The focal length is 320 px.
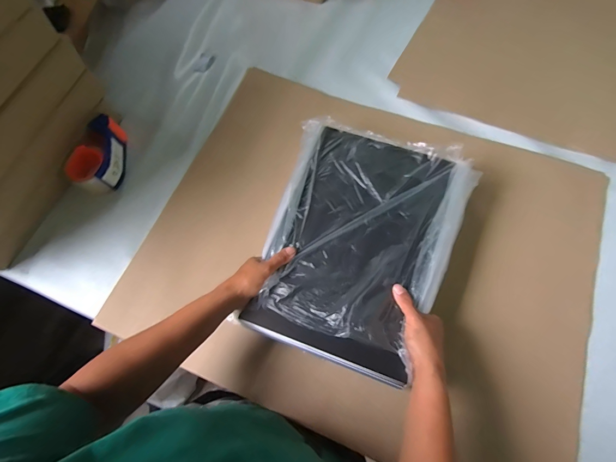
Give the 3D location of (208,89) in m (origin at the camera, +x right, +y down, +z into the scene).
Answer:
(-0.229, -0.326, 0.746)

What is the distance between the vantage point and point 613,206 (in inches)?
23.63

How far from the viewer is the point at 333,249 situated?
1.677 ft

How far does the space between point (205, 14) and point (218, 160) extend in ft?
1.51

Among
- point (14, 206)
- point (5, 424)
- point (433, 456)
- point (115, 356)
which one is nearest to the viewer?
point (5, 424)

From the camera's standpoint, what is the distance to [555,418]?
1.474 feet

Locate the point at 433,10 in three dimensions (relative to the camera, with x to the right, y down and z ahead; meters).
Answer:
(0.308, -0.543, 0.798)

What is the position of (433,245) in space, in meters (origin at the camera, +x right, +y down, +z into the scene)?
(0.195, 0.023, 0.504)

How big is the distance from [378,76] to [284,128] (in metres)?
0.27

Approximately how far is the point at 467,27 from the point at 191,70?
2.208 feet

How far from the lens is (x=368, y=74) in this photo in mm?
747

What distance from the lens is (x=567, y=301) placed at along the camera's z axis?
1.674ft

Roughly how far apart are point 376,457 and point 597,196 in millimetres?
605

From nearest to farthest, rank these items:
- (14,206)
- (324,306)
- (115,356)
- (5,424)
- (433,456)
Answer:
(5,424) → (433,456) → (115,356) → (324,306) → (14,206)

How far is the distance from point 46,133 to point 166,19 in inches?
18.20

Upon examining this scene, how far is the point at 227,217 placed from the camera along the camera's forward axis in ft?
2.08

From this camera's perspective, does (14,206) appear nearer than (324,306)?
No

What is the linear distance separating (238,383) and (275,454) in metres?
0.22

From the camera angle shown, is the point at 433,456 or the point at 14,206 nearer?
the point at 433,456

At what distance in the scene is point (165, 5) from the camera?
2.820 ft

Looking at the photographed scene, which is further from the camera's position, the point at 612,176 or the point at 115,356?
the point at 612,176

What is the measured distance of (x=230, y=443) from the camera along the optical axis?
0.950 feet

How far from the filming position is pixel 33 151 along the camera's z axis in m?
0.56
